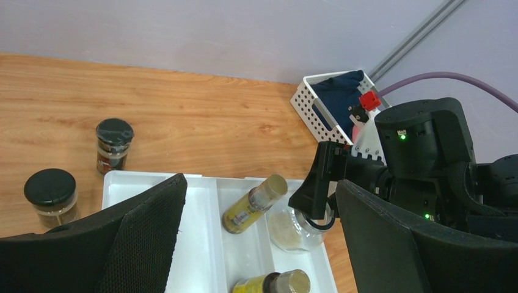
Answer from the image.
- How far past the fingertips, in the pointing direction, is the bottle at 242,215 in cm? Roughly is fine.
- 9 cm
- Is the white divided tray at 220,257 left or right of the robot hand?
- left
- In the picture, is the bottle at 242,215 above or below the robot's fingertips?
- below
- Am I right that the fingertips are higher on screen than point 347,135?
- no
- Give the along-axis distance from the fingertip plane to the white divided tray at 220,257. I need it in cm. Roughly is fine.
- 4 cm
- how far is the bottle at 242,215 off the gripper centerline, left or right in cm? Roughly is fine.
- left: 3 cm
